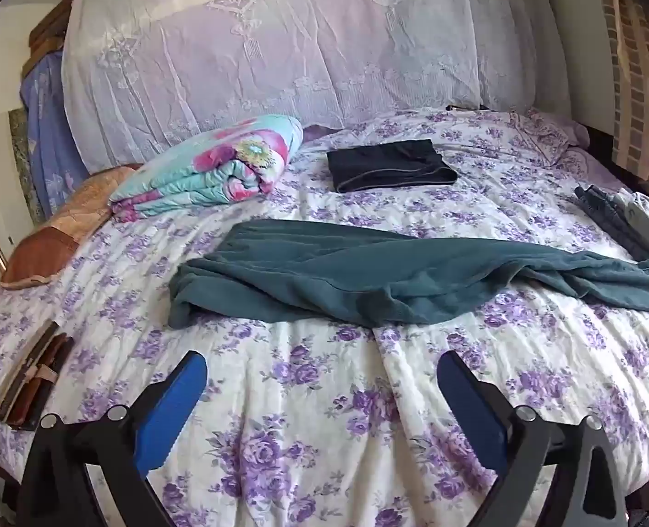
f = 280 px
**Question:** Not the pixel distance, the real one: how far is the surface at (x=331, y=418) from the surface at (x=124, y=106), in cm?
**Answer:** 111.5 centimeters

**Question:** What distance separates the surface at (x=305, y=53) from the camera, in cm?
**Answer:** 69.2 centimeters

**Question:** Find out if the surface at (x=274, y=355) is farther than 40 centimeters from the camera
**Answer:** No

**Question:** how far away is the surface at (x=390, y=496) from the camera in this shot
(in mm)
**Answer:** 122 millimeters

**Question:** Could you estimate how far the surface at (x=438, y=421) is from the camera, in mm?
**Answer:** 156 millimeters

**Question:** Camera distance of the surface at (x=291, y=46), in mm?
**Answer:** 675 millimeters

